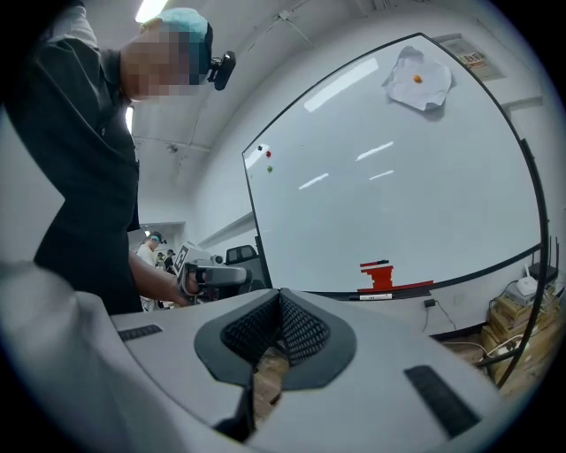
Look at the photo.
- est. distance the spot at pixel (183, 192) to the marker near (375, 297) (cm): 398
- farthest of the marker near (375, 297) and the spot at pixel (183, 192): spot at pixel (183, 192)
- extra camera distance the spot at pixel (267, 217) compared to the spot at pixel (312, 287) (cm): 15
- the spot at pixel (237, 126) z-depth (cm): 153
